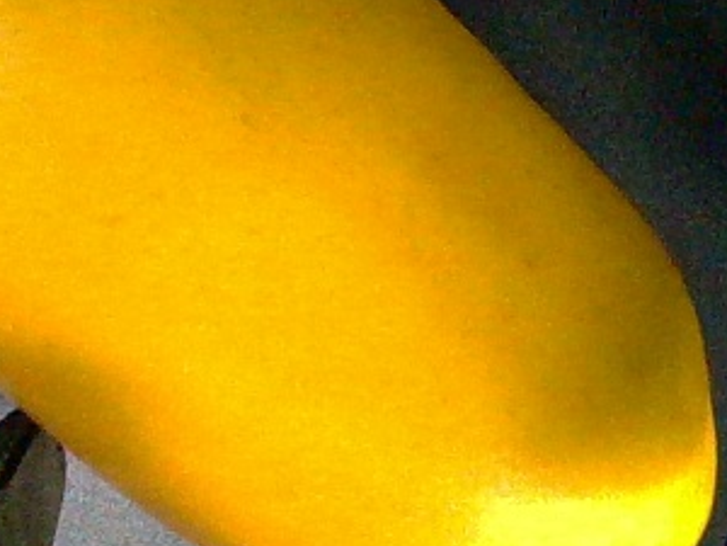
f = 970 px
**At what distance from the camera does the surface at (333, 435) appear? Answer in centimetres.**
7.8 centimeters

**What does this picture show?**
It is a grainy close-up of a large, smooth, rounded yellow-orange object that fills most of the view, with dark areas at the upper right and a bit of grey at the lower left.

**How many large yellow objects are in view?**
There is one.

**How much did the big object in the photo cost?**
I can't tell its price from a photo.

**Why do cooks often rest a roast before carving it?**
Resting helps the meat keep more of its juices when it is cut.

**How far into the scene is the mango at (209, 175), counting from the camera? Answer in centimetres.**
7.1 centimeters

